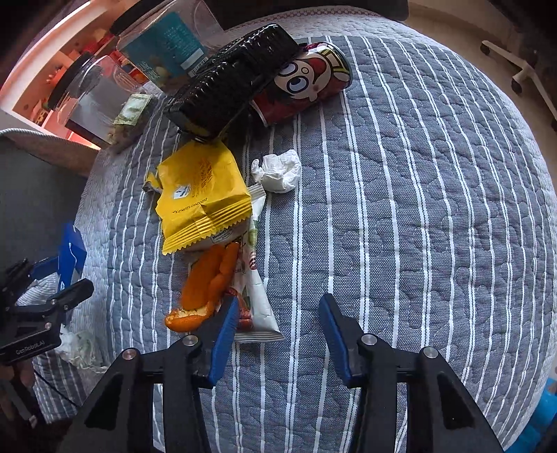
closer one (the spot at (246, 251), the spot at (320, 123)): The spot at (246, 251).
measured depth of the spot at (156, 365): 65 mm.
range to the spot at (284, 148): 157 mm.
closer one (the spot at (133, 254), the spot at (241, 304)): The spot at (241, 304).
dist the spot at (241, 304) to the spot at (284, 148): 119 mm.
